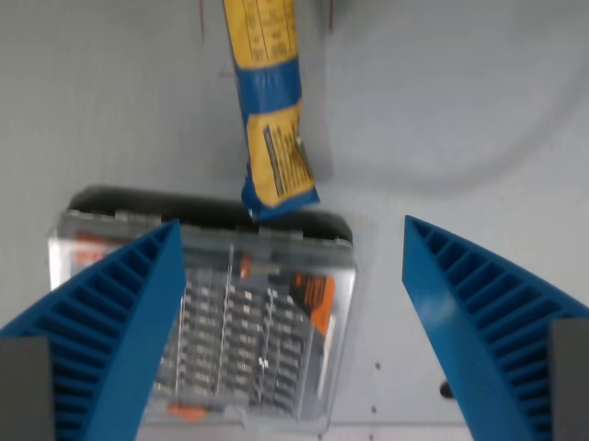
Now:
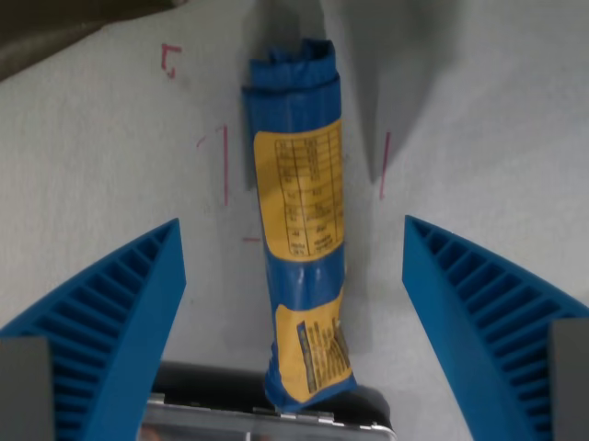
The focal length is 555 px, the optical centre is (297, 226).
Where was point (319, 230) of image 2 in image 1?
[275, 36]
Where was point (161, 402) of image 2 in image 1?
[158, 221]
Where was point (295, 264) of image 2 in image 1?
[258, 70]
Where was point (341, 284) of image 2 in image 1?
[299, 97]
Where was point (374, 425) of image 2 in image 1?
[337, 240]
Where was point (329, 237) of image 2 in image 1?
[283, 45]
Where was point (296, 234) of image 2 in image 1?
[256, 41]
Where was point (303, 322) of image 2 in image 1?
[267, 126]
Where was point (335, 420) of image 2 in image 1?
[304, 236]
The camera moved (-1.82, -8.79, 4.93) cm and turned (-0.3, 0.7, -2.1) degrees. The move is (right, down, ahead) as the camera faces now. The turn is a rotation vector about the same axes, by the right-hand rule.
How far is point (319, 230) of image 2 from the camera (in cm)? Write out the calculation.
In image 1: (275, 36)
Lens distortion: small
Corrected for the turn = (275, 36) rotated by (0.3, -0.7, 2.1) degrees = (275, 32)
Disparity in y = 32 - 230 = -198 px
Pixels from centre = 32 - 226 = -194 px
Depth = (focal length × move down - pixels from centre × move ahead) / disparity = (555 × (-8.79) - (-194) × 4.93) / (-198) = (-4878.45 - (-956.42)) / (-198) = -3922.03 / (-198) = 19.8 cm
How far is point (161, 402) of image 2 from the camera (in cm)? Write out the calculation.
In image 1: (158, 221)
Lens distortion: small
Corrected for the turn = (158, 221) rotated by (0.3, -0.7, 2.1) degrees = (151, 213)
Disparity in y = 213 - 402 = -189 px
Pixels from centre = 213 - 226 = -13 px
Depth = (focal length × move down - pixels from centre × move ahead) / disparity = (555 × (-8.79) - (-13) × 4.93) / (-189) = (-4878.45 - (-64.09)) / (-189) = -4814.36 / (-189) = 25.5 cm
